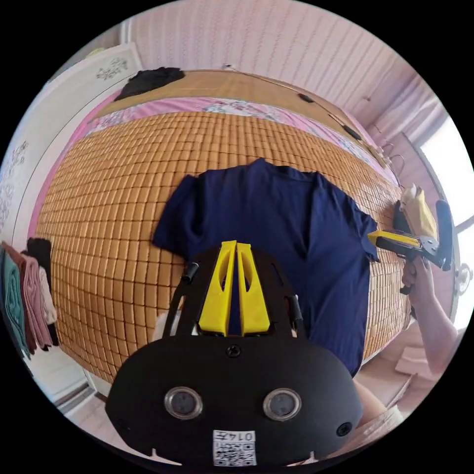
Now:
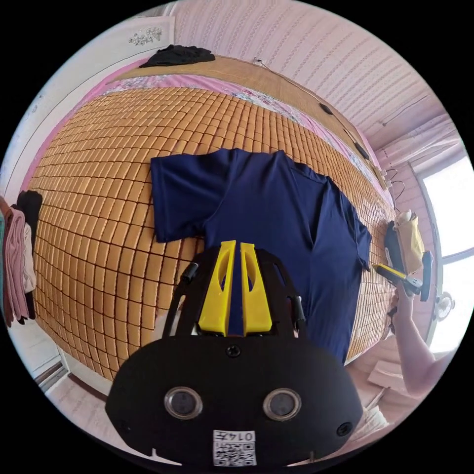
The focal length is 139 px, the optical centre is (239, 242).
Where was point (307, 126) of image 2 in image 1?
[286, 122]
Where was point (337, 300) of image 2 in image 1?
[344, 302]
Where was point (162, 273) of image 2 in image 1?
[158, 300]
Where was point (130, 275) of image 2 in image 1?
[132, 303]
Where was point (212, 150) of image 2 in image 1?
[187, 176]
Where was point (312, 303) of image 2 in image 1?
[314, 308]
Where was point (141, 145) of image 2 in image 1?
[124, 185]
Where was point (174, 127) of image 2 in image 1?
[150, 160]
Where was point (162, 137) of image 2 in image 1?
[140, 174]
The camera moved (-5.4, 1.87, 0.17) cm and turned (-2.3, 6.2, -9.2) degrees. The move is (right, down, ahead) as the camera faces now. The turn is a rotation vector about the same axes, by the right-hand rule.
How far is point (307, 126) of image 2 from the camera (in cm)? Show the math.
Match in image 1: (286, 122)
Lens distortion: too large to triangulate
Estimated depth ≈ 37.9 cm
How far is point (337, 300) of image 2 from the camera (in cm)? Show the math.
Match in image 1: (344, 302)
Lens distortion: too large to triangulate
Estimated depth ≈ 26.6 cm
